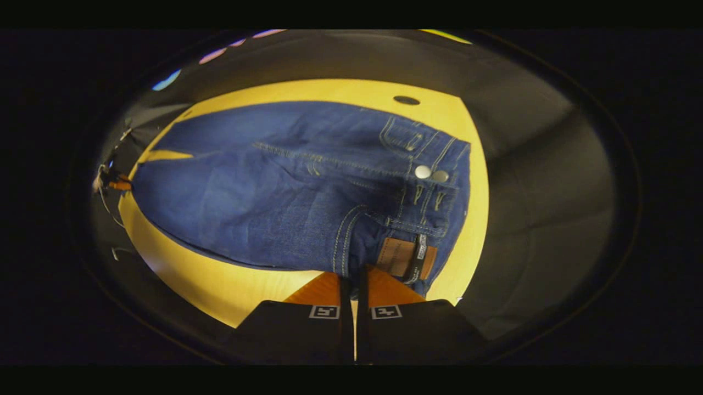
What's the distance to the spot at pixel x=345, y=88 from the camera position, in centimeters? Depth: 27.0 cm.
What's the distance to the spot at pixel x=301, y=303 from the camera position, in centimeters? Depth: 8.0 cm.
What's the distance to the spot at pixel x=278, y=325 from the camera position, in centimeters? Depth: 5.2 cm.
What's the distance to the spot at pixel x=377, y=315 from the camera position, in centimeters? Depth: 6.8 cm.
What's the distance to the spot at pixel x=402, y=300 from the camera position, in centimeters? Depth: 8.4 cm.
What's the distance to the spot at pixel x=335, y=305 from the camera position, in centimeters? Depth: 8.0 cm.
